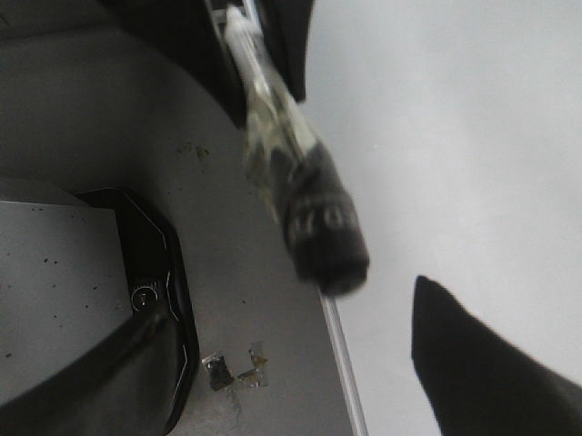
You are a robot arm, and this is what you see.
Let me know the depth of the surface at (288, 398). Report lengths in mm. Leave out the unit. Answer: 989
Which of these is closer to the viewer: the surface at (253, 391) or the surface at (85, 417)? Answer: surface at (85, 417)
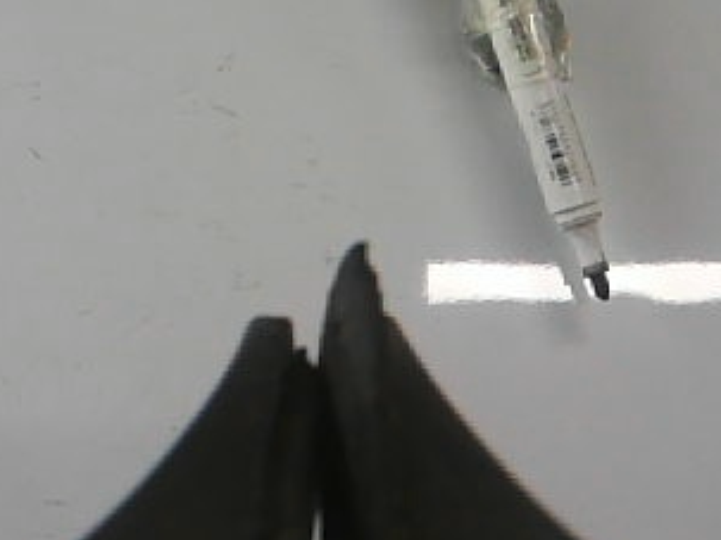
Let me know the depth of the surface at (248, 279). Report lengths in mm. Leave out the unit. Answer: 339
Which of these is closer to the viewer: the surface at (89, 315) or the surface at (384, 505)? Answer: surface at (384, 505)
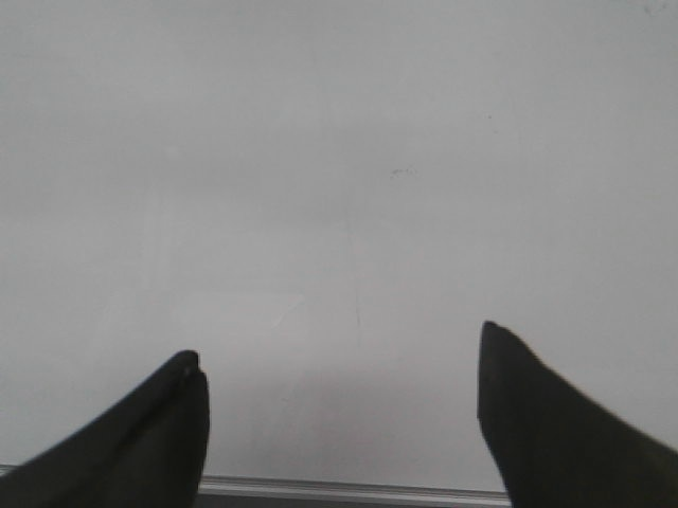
Let me know the depth of the surface at (157, 407). Report lengths in mm. Leave out the unit. Answer: 88
Which of these is closer to the viewer: the surface at (215, 464) or the surface at (588, 287)? Answer: surface at (588, 287)
